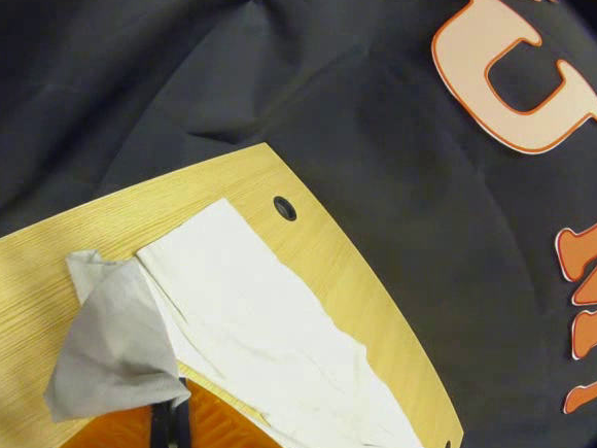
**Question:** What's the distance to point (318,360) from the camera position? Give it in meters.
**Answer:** About 0.417 m.

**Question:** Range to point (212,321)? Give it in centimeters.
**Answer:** About 32.7 cm.

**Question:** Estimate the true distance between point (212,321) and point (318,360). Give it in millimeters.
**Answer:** About 178 mm.

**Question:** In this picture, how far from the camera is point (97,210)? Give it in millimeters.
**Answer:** About 297 mm.

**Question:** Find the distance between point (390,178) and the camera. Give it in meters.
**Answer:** About 0.626 m.

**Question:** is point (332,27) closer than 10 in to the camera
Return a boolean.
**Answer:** False

